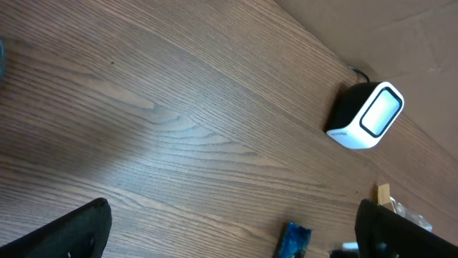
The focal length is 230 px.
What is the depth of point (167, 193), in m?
0.334
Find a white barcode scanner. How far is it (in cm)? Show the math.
Position in the image: (369, 106)
Edge pixels: (341, 144), (387, 82)
Span in pixels = sqrt((387 - 341)^2 + (144 - 82)^2) = 77 px
Real span: about 14.1 cm
Depth = focal length * real span / span in pixels = 230 * 14.1 / 77 = 42.1 cm
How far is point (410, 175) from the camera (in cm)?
62.2
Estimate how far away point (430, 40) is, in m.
0.365
